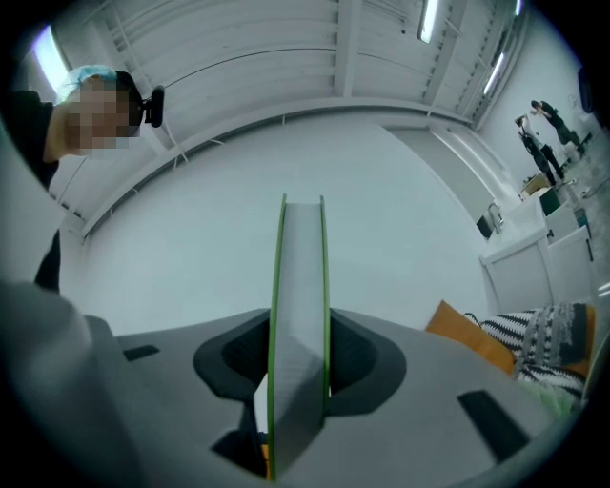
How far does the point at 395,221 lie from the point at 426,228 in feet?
0.75

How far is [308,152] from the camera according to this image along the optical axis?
1.00m

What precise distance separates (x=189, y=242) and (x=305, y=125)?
1450 millimetres

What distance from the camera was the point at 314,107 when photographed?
1.17 metres

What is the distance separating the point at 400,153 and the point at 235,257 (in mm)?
1518

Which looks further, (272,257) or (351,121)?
(351,121)

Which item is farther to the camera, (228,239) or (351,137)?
(351,137)

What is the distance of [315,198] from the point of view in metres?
0.81

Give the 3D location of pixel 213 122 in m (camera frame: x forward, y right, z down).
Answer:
(1.002, -0.843, -1.102)

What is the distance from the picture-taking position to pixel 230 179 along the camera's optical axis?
921 millimetres

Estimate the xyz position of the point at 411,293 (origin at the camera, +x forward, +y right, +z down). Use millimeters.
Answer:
(571, 527, 266)

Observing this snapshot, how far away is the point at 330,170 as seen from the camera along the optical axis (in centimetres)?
91.7

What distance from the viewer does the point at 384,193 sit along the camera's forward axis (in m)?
0.82

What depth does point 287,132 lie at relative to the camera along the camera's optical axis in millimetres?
1160

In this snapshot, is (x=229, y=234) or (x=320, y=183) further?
(x=320, y=183)

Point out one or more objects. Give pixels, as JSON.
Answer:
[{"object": "book", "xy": [304, 286]}]

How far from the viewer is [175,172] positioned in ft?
3.43

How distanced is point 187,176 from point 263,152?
70.8 cm
